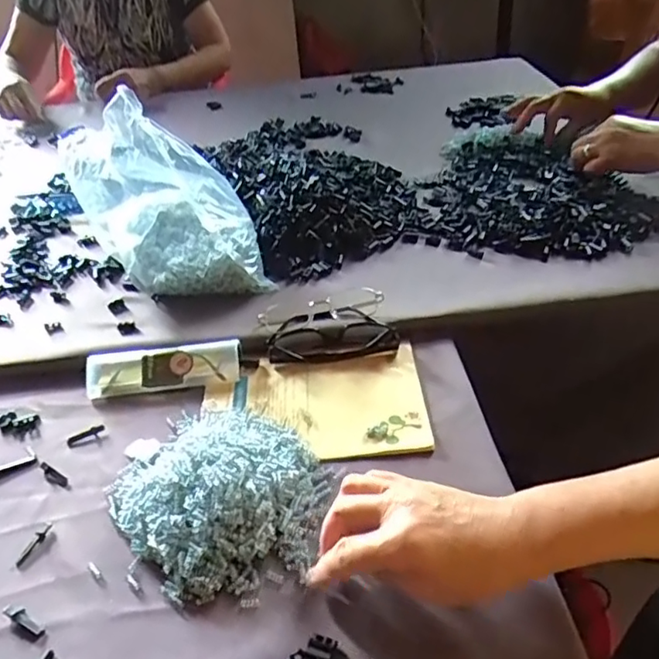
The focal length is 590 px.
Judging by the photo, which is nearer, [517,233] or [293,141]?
[517,233]

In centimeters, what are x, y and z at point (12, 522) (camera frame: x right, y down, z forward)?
(-26.5, 16.2, 49.7)

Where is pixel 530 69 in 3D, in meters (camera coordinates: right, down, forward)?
(0.455, -0.588, 1.345)

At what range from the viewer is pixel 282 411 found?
55.9cm

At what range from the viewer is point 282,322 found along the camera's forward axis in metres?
0.65

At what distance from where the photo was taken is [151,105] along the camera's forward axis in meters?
1.36

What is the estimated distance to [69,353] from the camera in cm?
64.1

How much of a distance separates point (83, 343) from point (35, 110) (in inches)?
35.01

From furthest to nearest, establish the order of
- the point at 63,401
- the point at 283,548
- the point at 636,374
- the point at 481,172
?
the point at 481,172 > the point at 636,374 > the point at 63,401 > the point at 283,548

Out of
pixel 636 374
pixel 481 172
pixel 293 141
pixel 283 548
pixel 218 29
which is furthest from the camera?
pixel 218 29

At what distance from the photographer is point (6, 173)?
1.08 meters

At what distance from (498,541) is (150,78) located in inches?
54.36

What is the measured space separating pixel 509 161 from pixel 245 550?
694mm

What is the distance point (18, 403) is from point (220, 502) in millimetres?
291

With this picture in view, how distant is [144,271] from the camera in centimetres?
67.5

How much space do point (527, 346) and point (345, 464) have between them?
0.902 ft

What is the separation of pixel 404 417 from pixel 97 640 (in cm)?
29.7

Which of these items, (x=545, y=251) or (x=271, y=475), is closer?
(x=271, y=475)

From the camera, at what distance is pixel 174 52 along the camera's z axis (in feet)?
5.31

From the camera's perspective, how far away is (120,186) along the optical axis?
0.78 metres

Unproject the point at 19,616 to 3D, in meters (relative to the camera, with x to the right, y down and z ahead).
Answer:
(-0.223, 0.207, 0.428)

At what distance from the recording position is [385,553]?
1.198 feet
